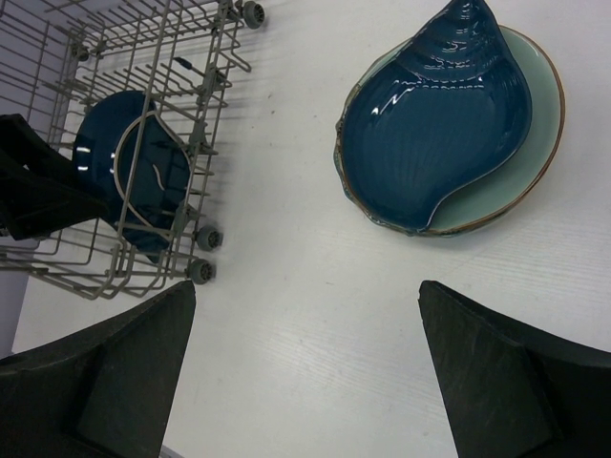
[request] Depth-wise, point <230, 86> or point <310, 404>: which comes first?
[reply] point <310, 404>
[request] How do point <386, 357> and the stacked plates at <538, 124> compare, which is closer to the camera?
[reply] stacked plates at <538, 124>
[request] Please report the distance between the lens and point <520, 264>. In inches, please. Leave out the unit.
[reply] 13.6
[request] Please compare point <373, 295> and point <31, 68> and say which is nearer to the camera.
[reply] point <373, 295>
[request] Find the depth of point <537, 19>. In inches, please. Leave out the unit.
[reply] 14.6
